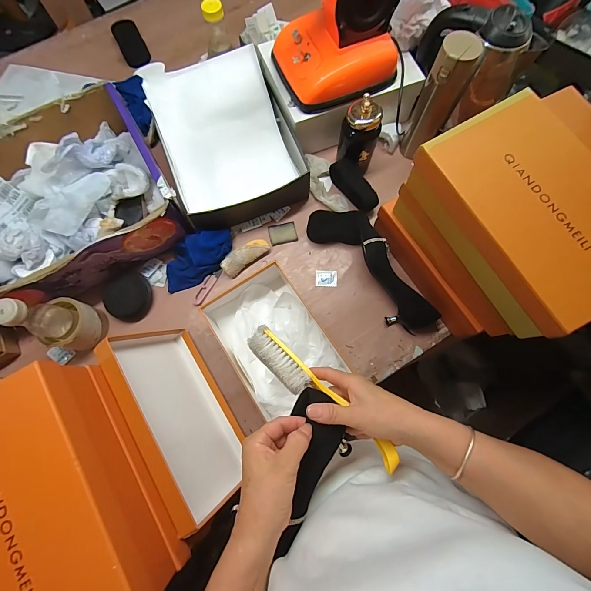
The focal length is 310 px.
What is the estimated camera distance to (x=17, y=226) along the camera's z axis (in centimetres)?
65.6

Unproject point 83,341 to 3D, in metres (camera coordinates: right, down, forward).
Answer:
(-0.387, 0.084, 0.571)

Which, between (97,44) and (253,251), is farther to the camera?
(97,44)

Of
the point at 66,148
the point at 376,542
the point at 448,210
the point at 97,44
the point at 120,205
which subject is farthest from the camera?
the point at 97,44

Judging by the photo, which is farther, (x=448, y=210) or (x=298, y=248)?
(x=298, y=248)

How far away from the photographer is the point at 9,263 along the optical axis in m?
0.637

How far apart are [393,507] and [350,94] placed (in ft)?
2.172

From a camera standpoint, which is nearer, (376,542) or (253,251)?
(376,542)

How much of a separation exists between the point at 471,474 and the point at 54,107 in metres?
0.899

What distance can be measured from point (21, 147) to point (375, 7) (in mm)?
722

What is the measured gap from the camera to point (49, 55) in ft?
2.758

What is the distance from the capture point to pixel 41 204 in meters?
0.617

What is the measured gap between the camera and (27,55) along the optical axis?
84.2 cm

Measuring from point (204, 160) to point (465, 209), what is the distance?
1.696 feet

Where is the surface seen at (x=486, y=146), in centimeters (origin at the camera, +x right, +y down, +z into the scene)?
(24.8, -19.3, 40.6)

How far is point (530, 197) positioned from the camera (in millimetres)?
391

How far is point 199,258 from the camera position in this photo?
63.0cm

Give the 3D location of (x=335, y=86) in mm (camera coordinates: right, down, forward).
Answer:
(76, -393, 590)

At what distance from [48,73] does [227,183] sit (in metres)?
0.615

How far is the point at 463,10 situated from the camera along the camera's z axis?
1.816 ft

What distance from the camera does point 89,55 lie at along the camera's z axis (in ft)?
2.690

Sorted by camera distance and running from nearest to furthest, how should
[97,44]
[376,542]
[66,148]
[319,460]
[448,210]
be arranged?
[376,542] < [319,460] < [448,210] < [66,148] < [97,44]

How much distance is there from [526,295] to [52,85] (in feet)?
3.620
